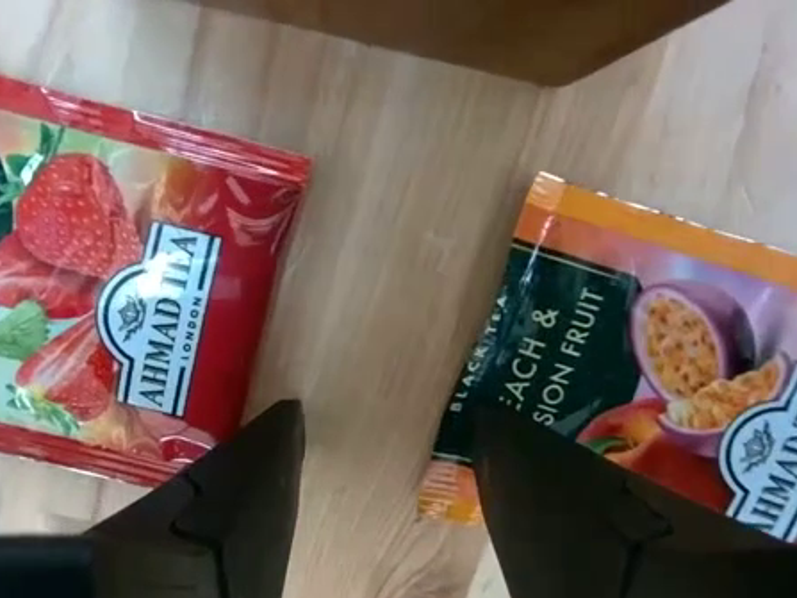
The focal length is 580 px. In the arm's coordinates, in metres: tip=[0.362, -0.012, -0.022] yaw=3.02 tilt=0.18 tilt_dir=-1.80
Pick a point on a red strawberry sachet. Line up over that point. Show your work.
Red strawberry sachet: pixel (54, 315)
Where the gripper would land: (390, 428)
Error right in the image ≈ -0.053 m
Error up in the image ≈ 0.025 m
Image right, in the arm's axes = (cos(yaw), sin(yaw)) = (cos(3.02), sin(3.02)) = (-0.993, 0.121)
Image up, in the arm's axes = (-sin(yaw), cos(yaw)) = (-0.121, -0.993)
Move = error right × image right + error up × image up = -0.053 × (-0.993, 0.121) + 0.025 × (-0.121, -0.993) = (0.050, -0.031) m
Goal = tip + move = (0.362, -0.012) + (0.050, -0.031) = (0.412, -0.043) m
Distance to move = √(0.050² + (-0.031)²) = 0.059 m
Lined up already (within 0.02 m)? 0.059 ≥ 0.02, so no
